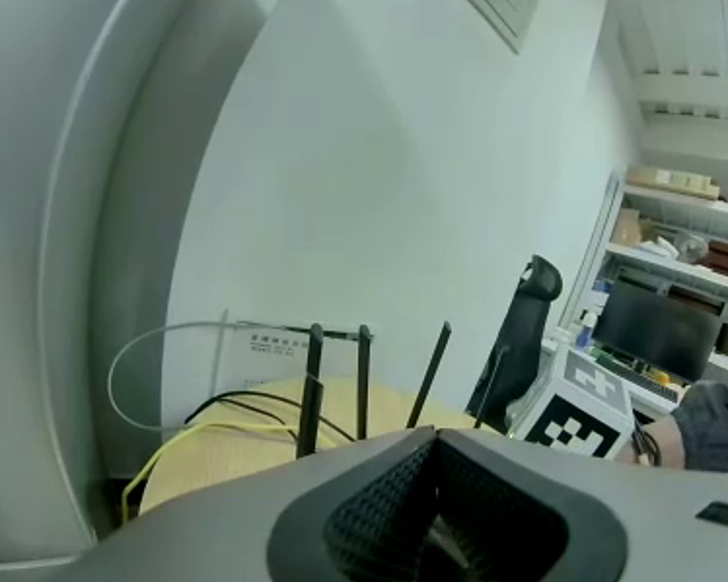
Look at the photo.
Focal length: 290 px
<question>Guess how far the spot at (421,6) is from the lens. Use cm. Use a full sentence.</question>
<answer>From the lens, the spot at (421,6) is about 42.9 cm away.</answer>
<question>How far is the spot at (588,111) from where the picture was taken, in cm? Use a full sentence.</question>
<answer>The spot at (588,111) is at a depth of 112.5 cm.</answer>
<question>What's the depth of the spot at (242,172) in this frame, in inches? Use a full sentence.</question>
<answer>The distance from the camera to the spot at (242,172) is 17.3 in.</answer>
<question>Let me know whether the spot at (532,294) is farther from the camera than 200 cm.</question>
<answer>no</answer>
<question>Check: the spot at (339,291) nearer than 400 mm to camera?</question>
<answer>no</answer>
